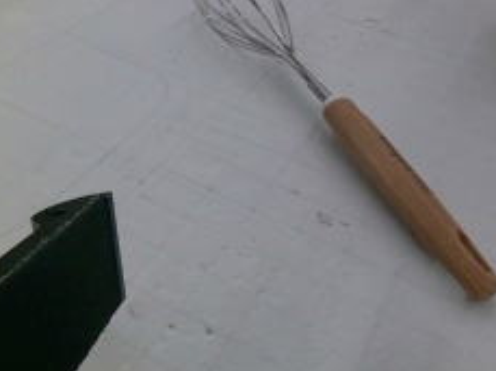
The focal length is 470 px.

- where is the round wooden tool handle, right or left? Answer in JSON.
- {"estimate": "right"}
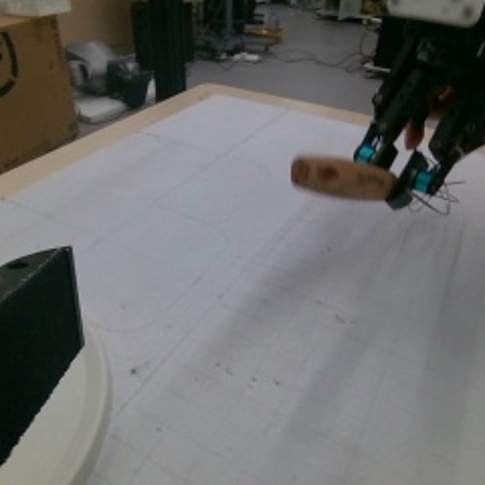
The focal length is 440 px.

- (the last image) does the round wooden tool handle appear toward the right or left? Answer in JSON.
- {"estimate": "right"}
